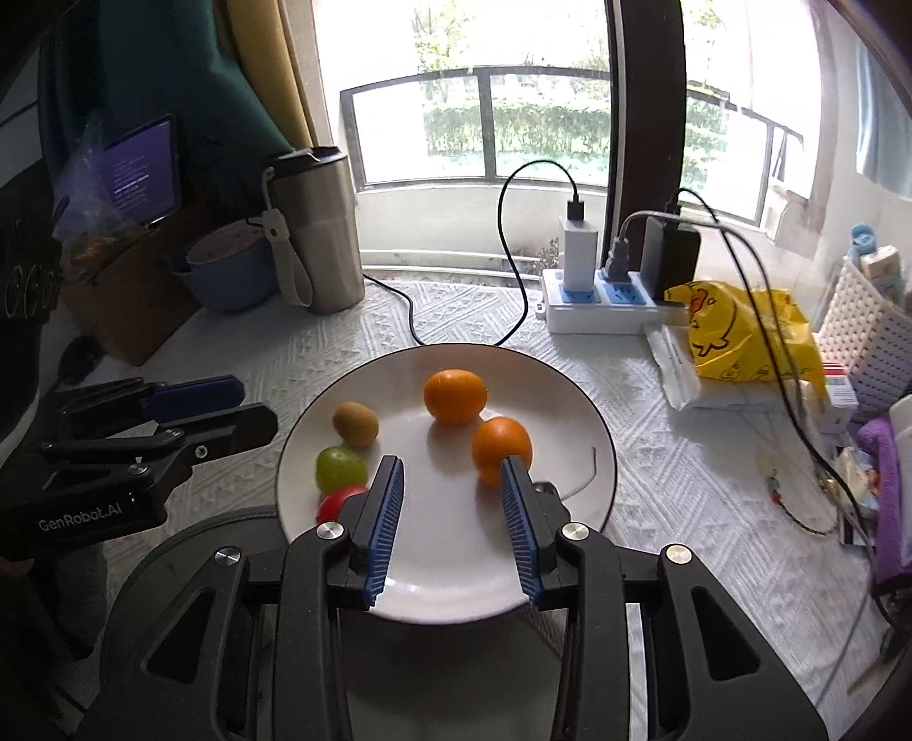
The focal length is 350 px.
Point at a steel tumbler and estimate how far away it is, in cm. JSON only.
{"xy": [320, 228], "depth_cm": 28.4}
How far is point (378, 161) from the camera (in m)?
1.72
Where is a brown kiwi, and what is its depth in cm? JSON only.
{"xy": [355, 423], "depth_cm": 19.6}
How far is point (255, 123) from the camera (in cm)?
24.2
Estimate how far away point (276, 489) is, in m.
0.16
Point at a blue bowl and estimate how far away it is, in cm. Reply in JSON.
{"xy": [228, 274], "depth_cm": 31.2}
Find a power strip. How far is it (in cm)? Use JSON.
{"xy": [593, 302], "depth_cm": 27.0}
